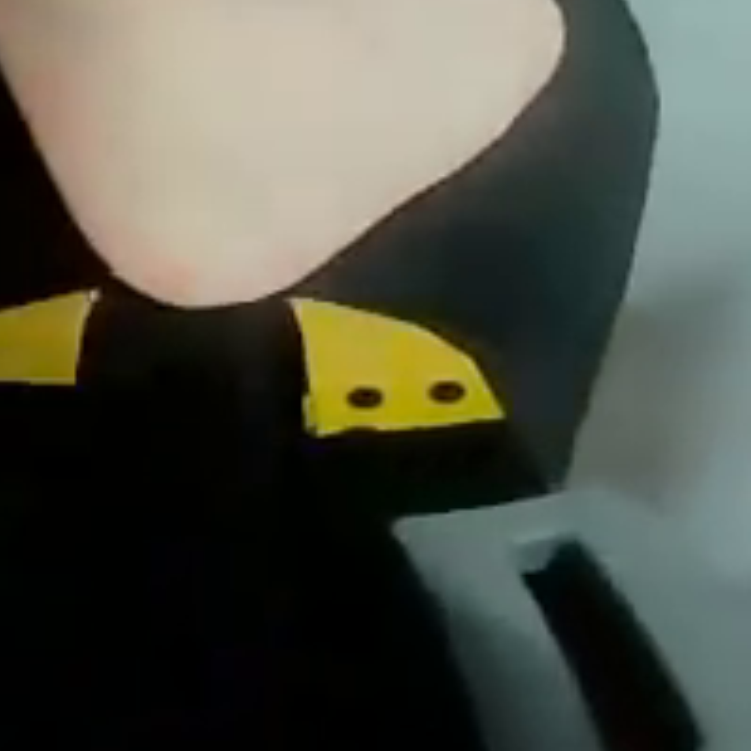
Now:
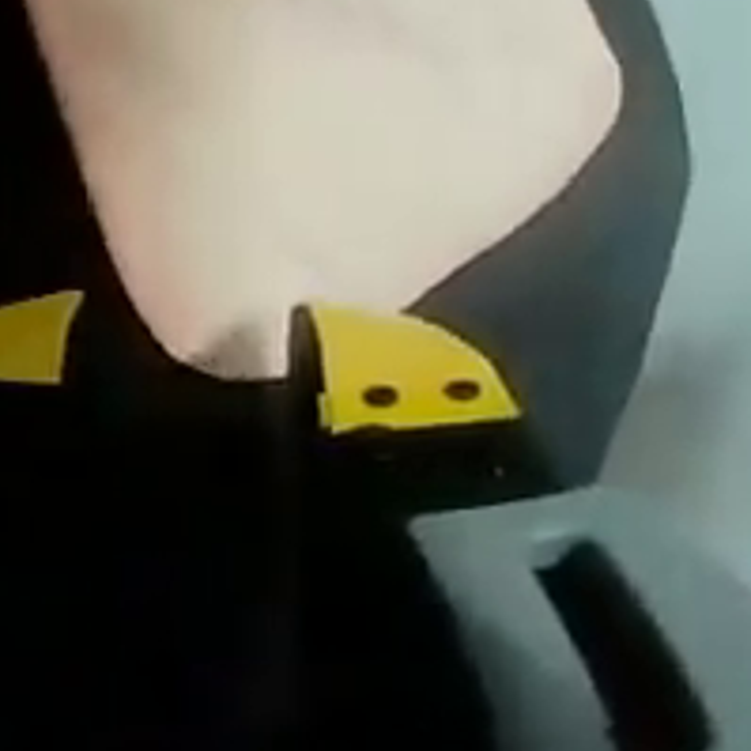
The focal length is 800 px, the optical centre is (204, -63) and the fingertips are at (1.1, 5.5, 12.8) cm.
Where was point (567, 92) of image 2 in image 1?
[507, 34]
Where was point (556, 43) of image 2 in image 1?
out of view
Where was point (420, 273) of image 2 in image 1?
[360, 213]
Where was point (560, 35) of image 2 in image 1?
out of view
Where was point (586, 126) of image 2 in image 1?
[531, 64]
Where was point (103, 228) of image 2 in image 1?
[72, 210]
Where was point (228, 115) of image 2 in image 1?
[172, 90]
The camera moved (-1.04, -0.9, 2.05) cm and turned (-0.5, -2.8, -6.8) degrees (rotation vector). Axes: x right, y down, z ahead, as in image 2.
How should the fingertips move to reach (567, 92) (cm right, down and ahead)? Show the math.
Same point in image 1: (507, 34)
Lens distortion: too large to triangulate
Depth by eye ≈ 31.3 cm
Right of the camera ≈ 15.5 cm
Down from the camera ≈ 6.6 cm
From the fingertips = (right, down, depth) - fingertips = (15.5, 6.6, 31.3) - (1.1, 5.5, 12.8) = (14.4, 1.1, 18.5) cm
Between the fingers? no
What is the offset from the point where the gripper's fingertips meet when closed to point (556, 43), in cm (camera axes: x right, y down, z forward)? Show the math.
Same point in image 1: out of view, so can't triangulate
Depth by eye ≈ 32.4 cm
Right of the camera ≈ 15.4 cm
Down from the camera ≈ 4.6 cm
From the fingertips = (right, down, depth) - fingertips = (15.4, 4.6, 32.4) - (1.1, 5.5, 12.8) = (14.3, -0.9, 19.6) cm
Between the fingers? no
